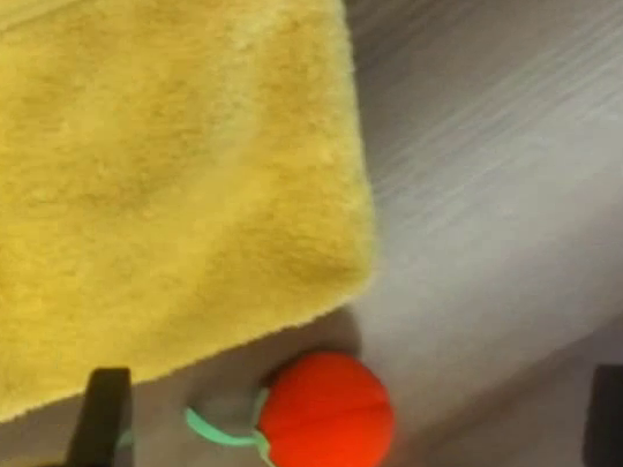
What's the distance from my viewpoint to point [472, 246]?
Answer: 32.5cm
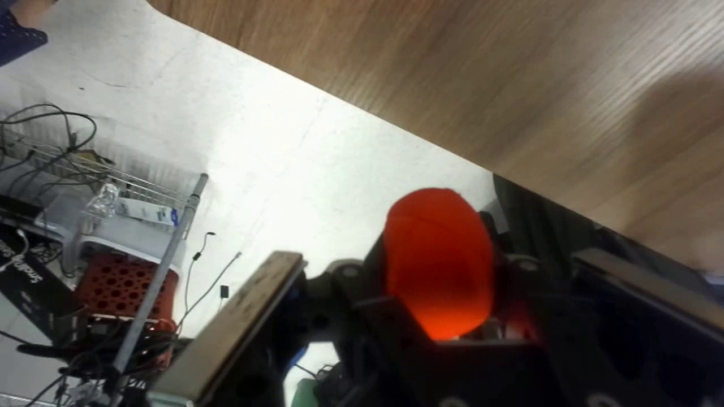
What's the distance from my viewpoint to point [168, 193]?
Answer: 136.8cm
